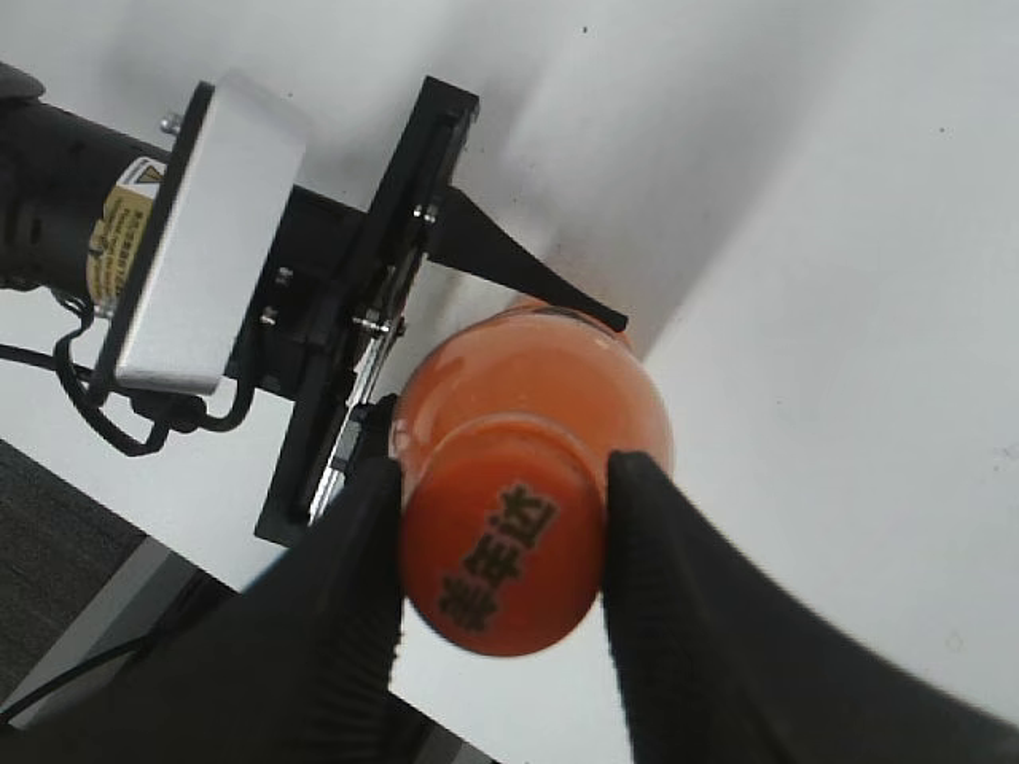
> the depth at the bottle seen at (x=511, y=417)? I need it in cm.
around 12 centimeters
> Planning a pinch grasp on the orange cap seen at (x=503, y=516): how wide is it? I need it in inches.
around 1 inch
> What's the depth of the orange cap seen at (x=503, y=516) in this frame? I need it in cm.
around 10 centimeters
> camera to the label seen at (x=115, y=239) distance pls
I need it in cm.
around 23 centimeters
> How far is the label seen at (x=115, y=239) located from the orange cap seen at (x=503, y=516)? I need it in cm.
around 18 centimeters
